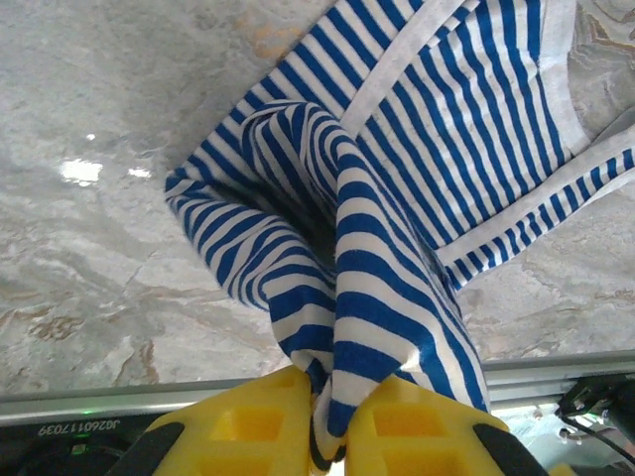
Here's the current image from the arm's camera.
Input: Which side edge of the image is the striped cloth at column 413, row 138 close to, left or right? Return JSON.
Output: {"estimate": "right"}
Input: If the camera had to dodge the striped cloth at column 413, row 138, which way should it dodge, left or right? Return JSON.
Output: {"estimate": "left"}
